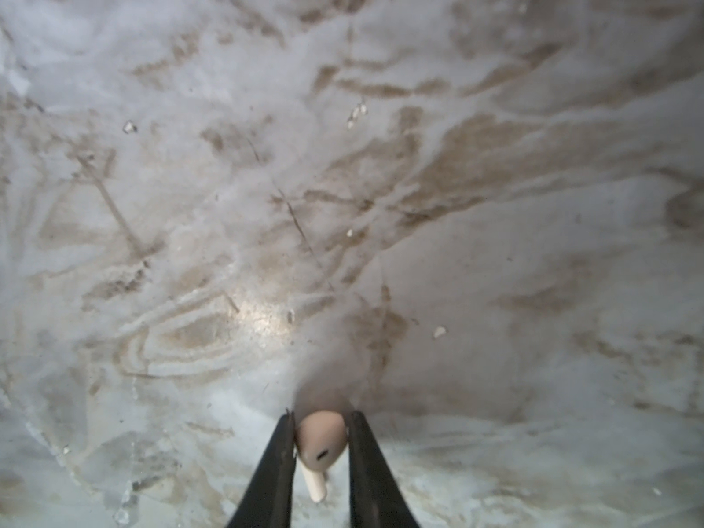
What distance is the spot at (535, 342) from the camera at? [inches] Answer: about 3.4 in
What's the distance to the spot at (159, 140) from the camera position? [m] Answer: about 0.078 m
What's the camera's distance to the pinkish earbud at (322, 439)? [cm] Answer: about 8.9 cm
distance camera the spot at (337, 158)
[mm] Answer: about 77 mm
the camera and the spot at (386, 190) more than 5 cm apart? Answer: yes
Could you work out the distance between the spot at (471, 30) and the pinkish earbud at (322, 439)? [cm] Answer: about 10.7 cm
